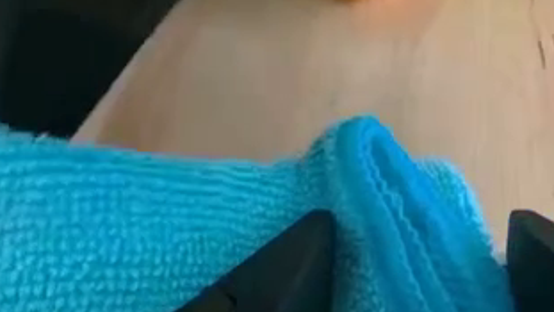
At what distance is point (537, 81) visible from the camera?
0.14 m

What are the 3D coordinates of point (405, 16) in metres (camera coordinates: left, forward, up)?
(-0.037, 0.160, 0.040)

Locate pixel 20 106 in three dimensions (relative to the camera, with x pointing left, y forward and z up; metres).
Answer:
(0.042, 0.104, 0.008)

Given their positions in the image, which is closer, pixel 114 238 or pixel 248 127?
pixel 114 238

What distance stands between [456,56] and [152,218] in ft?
0.29

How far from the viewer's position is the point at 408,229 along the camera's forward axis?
0.340 feet

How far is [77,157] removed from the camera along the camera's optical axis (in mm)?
111

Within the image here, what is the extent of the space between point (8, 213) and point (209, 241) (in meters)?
0.03

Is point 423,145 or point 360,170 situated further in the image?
point 423,145

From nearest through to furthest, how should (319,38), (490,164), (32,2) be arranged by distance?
(32,2), (490,164), (319,38)

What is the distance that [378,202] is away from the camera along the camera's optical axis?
10.5cm

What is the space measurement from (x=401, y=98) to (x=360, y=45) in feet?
0.07

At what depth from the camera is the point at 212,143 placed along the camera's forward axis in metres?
0.14

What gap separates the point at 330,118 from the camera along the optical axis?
0.14 meters

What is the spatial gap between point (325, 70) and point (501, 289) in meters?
0.07

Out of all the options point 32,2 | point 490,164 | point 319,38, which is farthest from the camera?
point 319,38

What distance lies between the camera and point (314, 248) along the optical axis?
8.8cm

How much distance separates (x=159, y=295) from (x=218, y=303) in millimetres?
38

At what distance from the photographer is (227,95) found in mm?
148

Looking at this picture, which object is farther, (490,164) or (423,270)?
(490,164)

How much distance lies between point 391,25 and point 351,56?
16mm

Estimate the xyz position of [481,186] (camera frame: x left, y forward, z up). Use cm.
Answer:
(-4.7, 12.8, -0.7)

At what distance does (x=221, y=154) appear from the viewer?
0.455ft
